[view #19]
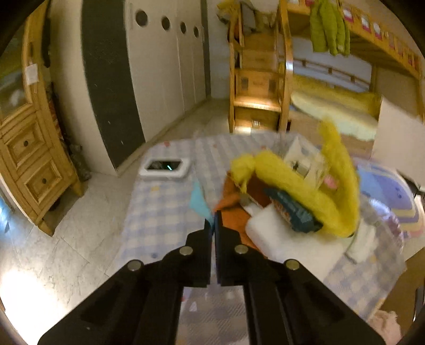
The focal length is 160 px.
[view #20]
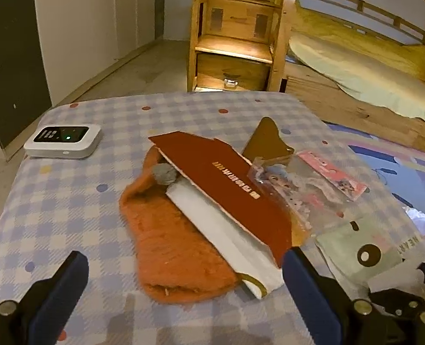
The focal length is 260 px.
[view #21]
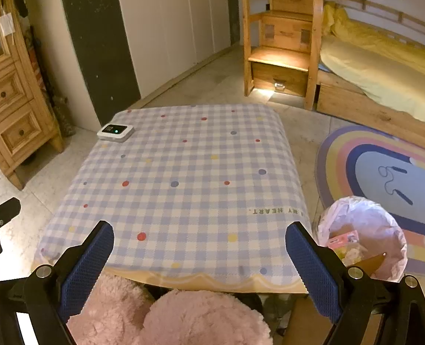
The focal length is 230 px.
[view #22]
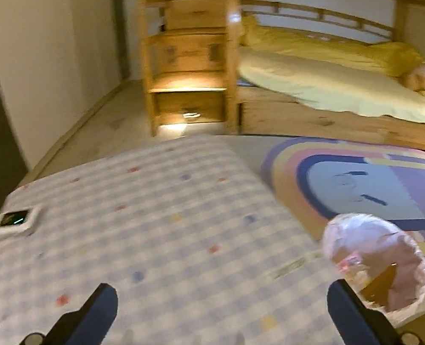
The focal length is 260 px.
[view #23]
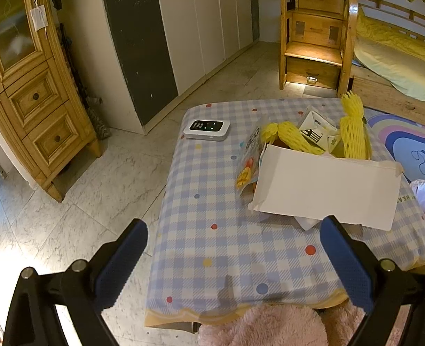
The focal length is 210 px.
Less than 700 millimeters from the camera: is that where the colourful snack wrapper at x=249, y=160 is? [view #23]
Yes
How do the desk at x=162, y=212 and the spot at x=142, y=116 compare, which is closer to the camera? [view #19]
The desk at x=162, y=212
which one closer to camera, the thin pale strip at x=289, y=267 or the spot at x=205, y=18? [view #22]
The thin pale strip at x=289, y=267
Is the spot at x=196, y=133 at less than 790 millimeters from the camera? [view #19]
No
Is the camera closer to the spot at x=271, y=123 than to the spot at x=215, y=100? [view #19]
Yes
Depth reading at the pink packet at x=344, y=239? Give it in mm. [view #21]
About 542 millimeters
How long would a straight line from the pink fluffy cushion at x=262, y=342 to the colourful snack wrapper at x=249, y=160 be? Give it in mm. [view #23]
About 247 millimeters
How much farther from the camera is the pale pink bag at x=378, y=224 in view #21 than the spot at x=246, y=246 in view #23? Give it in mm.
221 millimeters
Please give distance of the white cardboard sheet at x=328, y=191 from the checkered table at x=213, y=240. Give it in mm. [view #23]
About 168 millimeters
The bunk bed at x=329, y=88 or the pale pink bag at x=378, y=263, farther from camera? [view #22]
The bunk bed
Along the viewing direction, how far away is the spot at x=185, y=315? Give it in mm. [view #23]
About 228 millimeters
